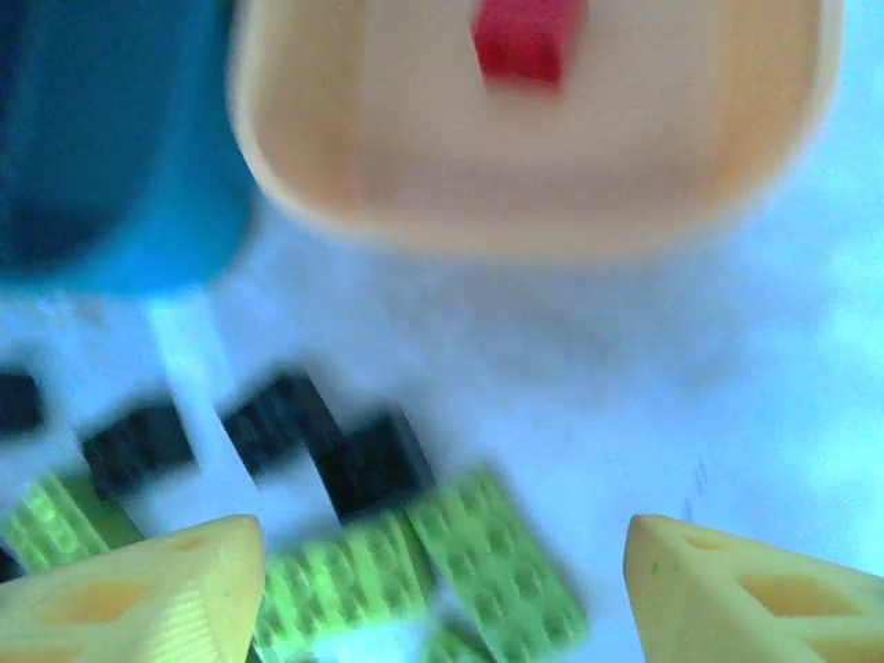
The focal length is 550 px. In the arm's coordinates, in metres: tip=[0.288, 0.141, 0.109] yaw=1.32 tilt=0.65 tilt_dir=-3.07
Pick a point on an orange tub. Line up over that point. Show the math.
Orange tub: pixel (663, 166)
Spot straight below the gripper: (512, 480)
Gap right in the picture ≈ 0.058 m
Gap up in the picture ≈ 0.112 m
Picture right, in the arm's axes = (cos(yaw), sin(yaw)) = (cos(1.32), sin(1.32)) = (0.248, 0.969)
Picture up, in the arm's axes = (-sin(yaw), cos(yaw)) = (-0.969, 0.248)
Move = gap right × picture right + gap up × picture up = 0.058 × (0.248, 0.969) + 0.112 × (-0.969, 0.248) = (-0.094, 0.084) m
Target = tip + move = (0.288, 0.141) + (-0.094, 0.084) = (0.194, 0.225) m
Length of the move = √((-0.094)² + 0.084²) = 0.126 m
Already lined up (within 0.02 m)? 0.126 ≥ 0.02, so no
